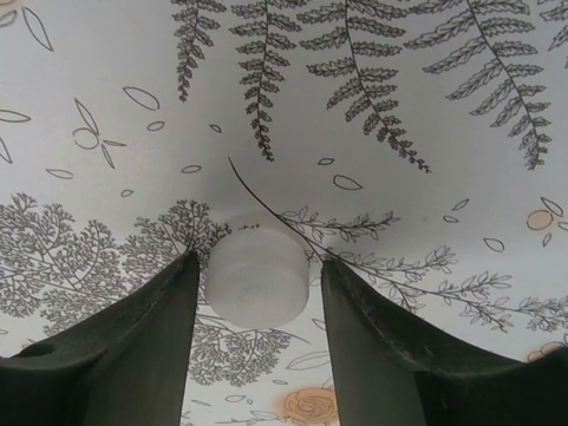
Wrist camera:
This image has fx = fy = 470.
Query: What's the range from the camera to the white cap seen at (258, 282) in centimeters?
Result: 13.7cm
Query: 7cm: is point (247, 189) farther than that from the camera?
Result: yes
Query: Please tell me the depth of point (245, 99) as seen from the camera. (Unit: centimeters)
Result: 11.7cm
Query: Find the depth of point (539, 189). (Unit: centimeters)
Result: 13.3cm
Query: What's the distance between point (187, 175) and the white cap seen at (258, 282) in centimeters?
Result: 3.7cm
